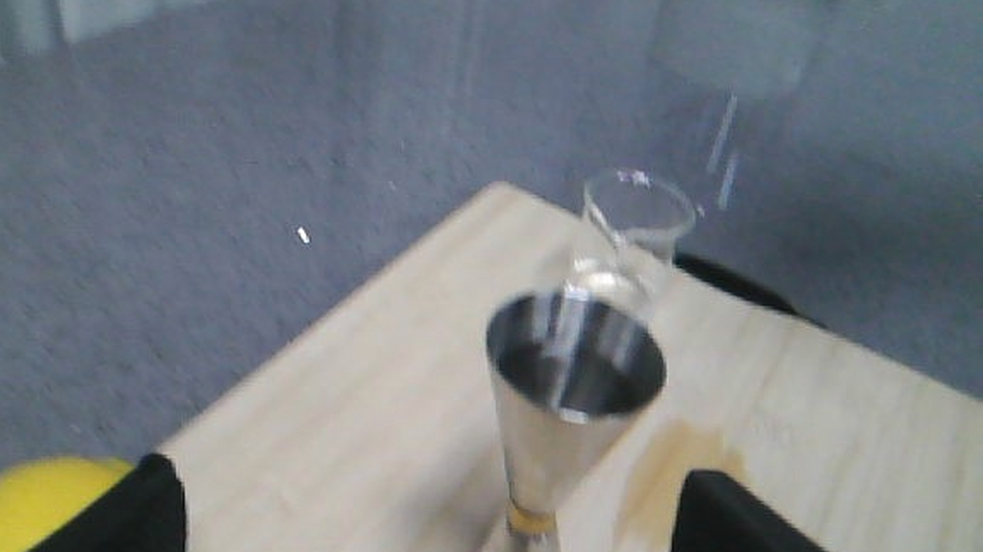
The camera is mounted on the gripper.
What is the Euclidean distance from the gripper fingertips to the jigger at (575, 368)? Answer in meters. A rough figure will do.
Estimated at 0.12 m.
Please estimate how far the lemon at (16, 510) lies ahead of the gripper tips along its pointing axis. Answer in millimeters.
Around 87 mm forward.
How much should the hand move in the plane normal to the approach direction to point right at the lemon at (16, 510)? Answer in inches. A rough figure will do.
Move 4 in left and 2 in down.
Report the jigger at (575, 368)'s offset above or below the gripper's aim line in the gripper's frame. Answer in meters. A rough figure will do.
Shift 0.03 m down.
